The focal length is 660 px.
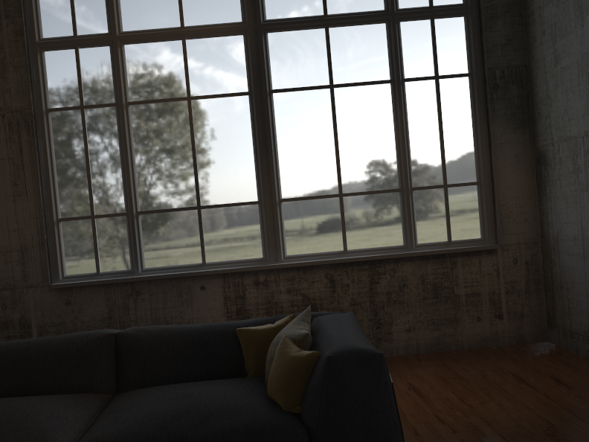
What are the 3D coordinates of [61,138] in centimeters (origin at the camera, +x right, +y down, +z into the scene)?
(-220, -78, 617)

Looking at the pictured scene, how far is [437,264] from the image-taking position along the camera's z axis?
20.7 feet

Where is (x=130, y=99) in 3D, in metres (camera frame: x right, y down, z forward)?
(-1.55, -1.15, 6.21)

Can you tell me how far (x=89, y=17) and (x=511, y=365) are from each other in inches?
194

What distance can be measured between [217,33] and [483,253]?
327cm

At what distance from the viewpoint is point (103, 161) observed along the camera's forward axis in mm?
6195

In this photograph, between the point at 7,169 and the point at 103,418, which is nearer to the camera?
the point at 103,418

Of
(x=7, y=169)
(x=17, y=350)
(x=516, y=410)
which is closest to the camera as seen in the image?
(x=17, y=350)

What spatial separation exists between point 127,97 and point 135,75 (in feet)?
0.74

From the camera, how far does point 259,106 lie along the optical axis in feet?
20.5

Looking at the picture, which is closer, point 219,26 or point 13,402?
point 13,402

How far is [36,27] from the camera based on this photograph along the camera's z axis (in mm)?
6122

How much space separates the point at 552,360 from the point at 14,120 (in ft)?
17.3

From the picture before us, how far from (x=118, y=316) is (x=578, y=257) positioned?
13.5 ft

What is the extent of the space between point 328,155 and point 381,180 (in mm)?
557

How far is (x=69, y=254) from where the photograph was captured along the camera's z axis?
20.3ft

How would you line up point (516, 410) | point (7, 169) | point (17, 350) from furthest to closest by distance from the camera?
point (7, 169)
point (516, 410)
point (17, 350)

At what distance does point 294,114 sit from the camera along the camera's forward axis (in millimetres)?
6295

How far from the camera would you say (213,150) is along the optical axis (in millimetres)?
6254

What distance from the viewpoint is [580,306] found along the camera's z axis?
568 cm

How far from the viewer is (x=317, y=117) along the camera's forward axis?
20.7 feet

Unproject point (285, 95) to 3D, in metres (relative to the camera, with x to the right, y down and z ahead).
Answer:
(-0.08, -1.19, 6.29)

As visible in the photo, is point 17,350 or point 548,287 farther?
point 548,287
